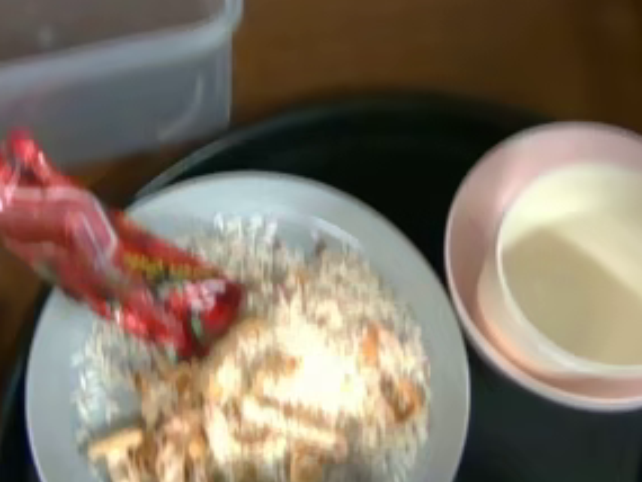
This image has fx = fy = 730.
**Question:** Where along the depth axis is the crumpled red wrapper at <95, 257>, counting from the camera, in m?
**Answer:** 0.231 m

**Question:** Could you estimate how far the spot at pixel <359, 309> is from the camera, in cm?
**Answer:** 32.8 cm

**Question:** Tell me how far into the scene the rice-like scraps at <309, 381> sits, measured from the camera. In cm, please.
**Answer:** 30.8 cm

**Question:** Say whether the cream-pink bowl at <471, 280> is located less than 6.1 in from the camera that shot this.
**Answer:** No

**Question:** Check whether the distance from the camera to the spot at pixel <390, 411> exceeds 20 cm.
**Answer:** Yes

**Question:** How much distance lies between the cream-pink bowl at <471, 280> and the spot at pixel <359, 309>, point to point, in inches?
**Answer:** 2.1 in

